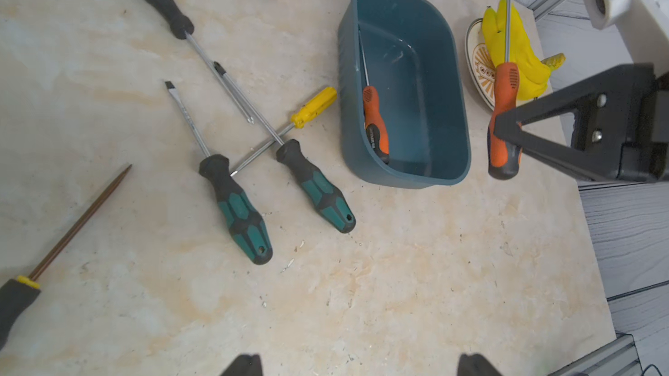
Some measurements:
To bring the brown shaft at (109, 189) to the small orange-handled screwdriver at (505, 153), is the motion to the right or to the left in the image?
(A) left
(B) right
Answer:
(B)
Which way should the gripper move sideways to get away from the green-handled screwdriver at (245, 223), left or right?
(A) right
(B) left
Answer:
(A)
The small orange-handled screwdriver at (505, 153) doesn't move. Which direction in the frame, up or down, does the green-handled screwdriver at (245, 223) have to travel to reach it?
(A) up
(B) down
Answer:
(A)
